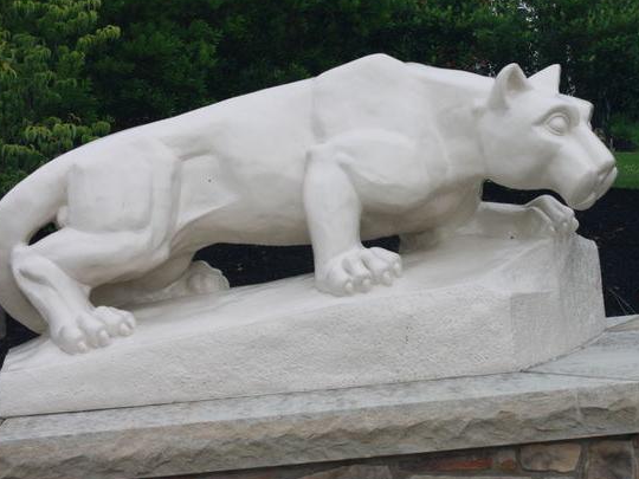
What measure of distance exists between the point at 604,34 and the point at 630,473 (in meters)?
7.23

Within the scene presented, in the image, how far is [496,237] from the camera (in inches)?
209

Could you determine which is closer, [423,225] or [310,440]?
[310,440]

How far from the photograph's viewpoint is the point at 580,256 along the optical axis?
531 centimetres

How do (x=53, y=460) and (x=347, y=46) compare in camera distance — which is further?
(x=347, y=46)

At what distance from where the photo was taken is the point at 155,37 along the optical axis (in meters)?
9.53

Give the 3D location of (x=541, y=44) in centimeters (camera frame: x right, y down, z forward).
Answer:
(203, -179, 1102)

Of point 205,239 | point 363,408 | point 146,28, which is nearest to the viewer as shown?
point 363,408

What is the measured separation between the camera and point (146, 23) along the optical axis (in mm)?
9920

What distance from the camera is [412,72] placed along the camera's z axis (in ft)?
16.6

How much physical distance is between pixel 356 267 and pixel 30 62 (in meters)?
4.16

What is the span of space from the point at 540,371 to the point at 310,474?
3.22 feet

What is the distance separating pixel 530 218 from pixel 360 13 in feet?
18.5

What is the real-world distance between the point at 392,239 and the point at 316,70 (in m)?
1.63

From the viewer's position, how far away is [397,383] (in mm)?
4679

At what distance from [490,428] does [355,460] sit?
1.69ft

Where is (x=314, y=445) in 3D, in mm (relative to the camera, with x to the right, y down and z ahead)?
(-19, 746, 4370)

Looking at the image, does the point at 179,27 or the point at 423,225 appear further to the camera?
the point at 179,27

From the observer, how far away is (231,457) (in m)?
4.38

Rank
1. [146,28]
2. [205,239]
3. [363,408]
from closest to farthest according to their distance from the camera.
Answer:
[363,408], [205,239], [146,28]

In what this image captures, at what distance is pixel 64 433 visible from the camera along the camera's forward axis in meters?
4.41

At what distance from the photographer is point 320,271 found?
4.83 metres

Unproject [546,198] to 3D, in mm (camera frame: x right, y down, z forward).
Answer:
(986, -180, 5228)
